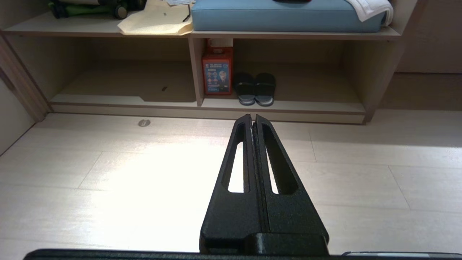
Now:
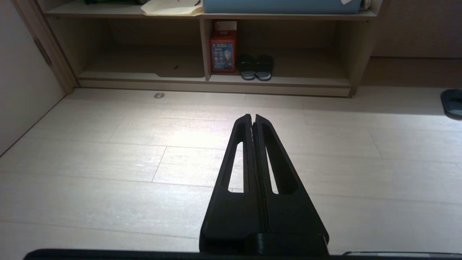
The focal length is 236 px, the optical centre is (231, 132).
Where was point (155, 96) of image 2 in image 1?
[139, 123]
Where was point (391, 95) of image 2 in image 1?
[411, 122]
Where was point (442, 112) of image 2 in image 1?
out of view
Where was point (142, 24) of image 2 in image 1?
[126, 37]
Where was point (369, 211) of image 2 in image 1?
out of view
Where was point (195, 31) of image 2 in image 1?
[186, 48]
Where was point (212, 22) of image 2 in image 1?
[204, 39]
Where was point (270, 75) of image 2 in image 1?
[272, 99]
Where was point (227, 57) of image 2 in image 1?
[222, 79]
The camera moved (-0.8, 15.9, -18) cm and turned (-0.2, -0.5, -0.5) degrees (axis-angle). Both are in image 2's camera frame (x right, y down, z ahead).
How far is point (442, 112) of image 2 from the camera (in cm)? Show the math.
In image 1: out of view, so can't triangulate
Depth ≈ 119.6 cm
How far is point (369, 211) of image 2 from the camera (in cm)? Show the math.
In image 1: out of view, so can't triangulate
Depth ≈ 80.6 cm
